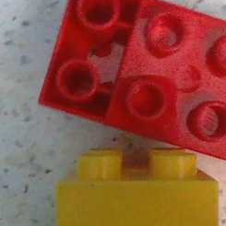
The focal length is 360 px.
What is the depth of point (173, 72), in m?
0.083
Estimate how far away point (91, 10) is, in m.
0.085
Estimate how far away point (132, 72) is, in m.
0.082
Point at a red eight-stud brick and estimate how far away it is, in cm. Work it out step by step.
Location: (183, 113)
Edge pixels: (163, 141), (203, 14)
Apparent size = sqrt((203 - 163)**2 + (141 - 14)**2) = 133 px
True size ~ 3.1 cm
Depth = focal length * true size / apparent size = 360 * 3.1 / 133 = 8.4 cm
